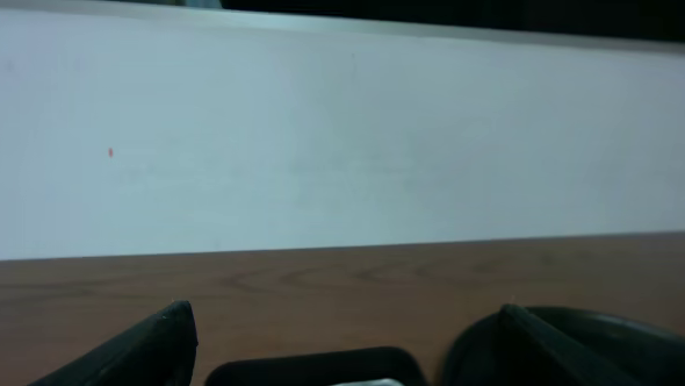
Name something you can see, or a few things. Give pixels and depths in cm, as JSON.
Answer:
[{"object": "white wall", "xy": [343, 142], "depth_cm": 59.4}]

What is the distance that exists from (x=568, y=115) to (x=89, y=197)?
0.815 metres

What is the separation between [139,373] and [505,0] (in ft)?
2.406

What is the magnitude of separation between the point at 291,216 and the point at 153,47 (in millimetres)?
311

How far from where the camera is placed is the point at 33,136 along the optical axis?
1.684ft

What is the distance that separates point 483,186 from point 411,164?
15.5 centimetres

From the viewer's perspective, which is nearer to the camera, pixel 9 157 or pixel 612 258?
pixel 9 157

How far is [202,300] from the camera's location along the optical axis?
1.592 feet

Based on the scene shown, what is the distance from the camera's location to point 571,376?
6.4cm

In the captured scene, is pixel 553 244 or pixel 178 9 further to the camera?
pixel 553 244

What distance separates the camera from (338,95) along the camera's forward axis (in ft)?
1.876

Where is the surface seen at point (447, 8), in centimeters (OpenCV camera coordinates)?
(17.2, -30.2, 61.1)

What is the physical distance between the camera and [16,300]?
464mm

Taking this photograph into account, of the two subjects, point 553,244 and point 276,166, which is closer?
point 276,166

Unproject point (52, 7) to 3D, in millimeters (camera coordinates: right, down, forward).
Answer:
(-372, -238, 480)

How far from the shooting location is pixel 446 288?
54.1cm

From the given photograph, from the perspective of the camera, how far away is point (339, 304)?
1.615 feet

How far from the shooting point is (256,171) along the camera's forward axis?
0.577 meters
